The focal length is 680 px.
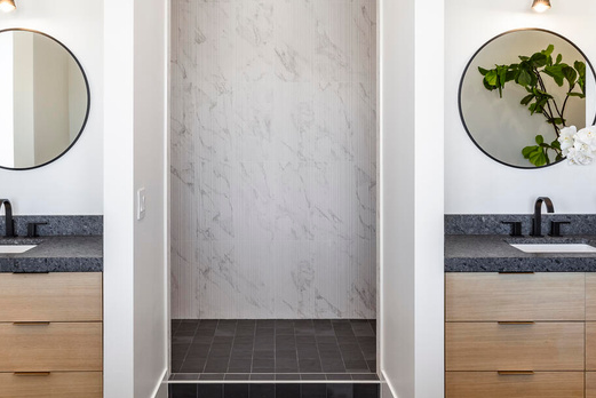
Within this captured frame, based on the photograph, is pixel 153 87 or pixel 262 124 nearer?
pixel 153 87

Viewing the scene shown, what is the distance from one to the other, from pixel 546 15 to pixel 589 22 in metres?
0.21

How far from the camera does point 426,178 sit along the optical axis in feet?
8.48

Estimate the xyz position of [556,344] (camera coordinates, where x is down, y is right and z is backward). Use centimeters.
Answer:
(55, 99, -269)

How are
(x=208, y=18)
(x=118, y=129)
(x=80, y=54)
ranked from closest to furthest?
1. (x=118, y=129)
2. (x=80, y=54)
3. (x=208, y=18)

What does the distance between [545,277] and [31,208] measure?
2270 mm

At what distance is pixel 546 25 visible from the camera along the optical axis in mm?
3200

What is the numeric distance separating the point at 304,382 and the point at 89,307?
117 centimetres

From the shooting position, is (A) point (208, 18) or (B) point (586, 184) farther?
(A) point (208, 18)

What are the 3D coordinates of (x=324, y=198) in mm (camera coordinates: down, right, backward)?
(-10, 166, -4384)

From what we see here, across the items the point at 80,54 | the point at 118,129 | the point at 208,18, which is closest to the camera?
the point at 118,129

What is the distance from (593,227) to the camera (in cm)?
325

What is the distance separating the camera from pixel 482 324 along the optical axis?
267 centimetres

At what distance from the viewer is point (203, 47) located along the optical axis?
427 centimetres

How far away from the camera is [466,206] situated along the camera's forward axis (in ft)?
10.7

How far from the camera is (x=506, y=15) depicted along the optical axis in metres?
3.18

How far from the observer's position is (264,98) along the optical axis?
4316 millimetres

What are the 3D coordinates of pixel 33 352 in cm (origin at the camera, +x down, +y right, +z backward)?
(58, -101, -262)

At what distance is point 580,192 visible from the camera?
327 centimetres

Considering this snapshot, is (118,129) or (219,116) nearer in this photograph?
(118,129)

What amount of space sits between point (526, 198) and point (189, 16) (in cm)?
234

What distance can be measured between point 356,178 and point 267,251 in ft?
2.41

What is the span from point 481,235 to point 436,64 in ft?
3.36
